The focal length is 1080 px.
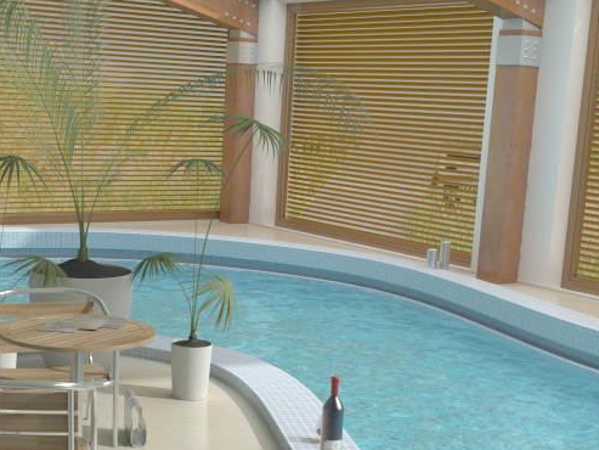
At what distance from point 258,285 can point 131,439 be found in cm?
648

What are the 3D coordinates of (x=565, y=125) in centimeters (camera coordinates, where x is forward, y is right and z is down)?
(1090, 261, -96)

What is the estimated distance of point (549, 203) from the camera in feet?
36.2

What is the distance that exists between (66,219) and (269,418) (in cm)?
885

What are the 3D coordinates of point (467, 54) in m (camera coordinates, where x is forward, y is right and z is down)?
(12.57, 1.89, -1.92)

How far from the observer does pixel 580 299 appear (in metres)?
10.6

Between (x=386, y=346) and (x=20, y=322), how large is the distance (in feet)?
16.0

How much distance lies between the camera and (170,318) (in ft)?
32.2

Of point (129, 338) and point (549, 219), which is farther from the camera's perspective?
point (549, 219)

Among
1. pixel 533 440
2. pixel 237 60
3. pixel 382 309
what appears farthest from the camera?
pixel 237 60

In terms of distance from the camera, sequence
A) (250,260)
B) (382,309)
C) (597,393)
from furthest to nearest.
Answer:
(250,260)
(382,309)
(597,393)

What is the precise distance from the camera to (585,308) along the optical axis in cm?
1011

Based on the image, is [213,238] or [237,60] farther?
[237,60]

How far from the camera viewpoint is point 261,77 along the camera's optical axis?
49.1 feet

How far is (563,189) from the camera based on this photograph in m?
11.0

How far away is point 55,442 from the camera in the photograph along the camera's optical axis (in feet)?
13.0

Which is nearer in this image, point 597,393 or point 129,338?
point 129,338

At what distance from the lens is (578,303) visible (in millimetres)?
10345

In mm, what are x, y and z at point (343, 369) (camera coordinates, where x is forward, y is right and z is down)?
(8302, 338, 1114)

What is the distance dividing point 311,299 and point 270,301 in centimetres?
47

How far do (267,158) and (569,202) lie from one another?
5042 millimetres

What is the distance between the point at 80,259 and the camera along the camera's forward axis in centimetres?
672

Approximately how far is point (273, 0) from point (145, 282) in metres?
4.96
